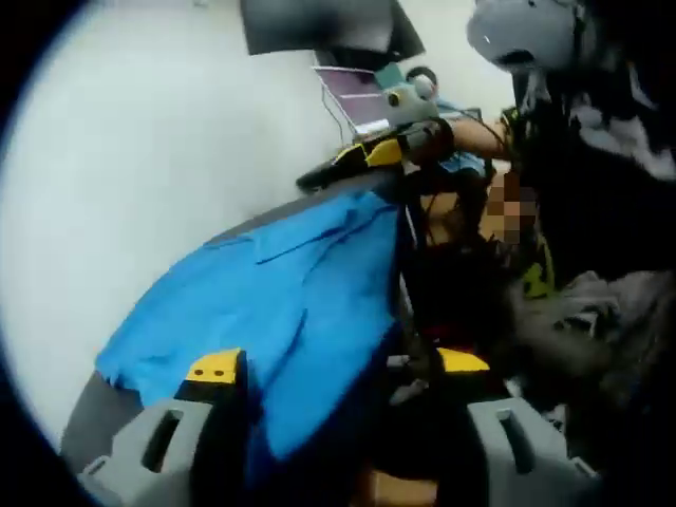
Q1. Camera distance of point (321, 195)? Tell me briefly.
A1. In camera coordinates, point (321, 195) has a depth of 49.5 centimeters.

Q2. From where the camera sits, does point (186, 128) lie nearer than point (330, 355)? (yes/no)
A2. no

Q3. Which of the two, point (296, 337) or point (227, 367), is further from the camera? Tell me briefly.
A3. Checking point (296, 337) against point (227, 367), the farther from the camera turns out to be point (296, 337).

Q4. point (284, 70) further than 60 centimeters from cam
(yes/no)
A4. yes

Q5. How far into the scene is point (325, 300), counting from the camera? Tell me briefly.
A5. From where the picture was taken, point (325, 300) is about 16.5 centimeters away.

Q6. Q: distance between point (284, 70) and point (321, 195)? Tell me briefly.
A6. The Euclidean distance from point (284, 70) to point (321, 195) measures 148.1 centimeters.

